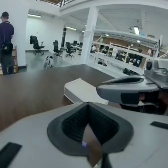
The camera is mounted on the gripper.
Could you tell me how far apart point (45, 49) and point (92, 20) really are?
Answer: 4.17m.
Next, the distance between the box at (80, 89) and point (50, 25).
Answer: 5.61m.
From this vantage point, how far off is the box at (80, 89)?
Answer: 0.43m.
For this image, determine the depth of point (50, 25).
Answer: 3.63m.
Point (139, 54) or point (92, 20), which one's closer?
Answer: Point (139, 54).
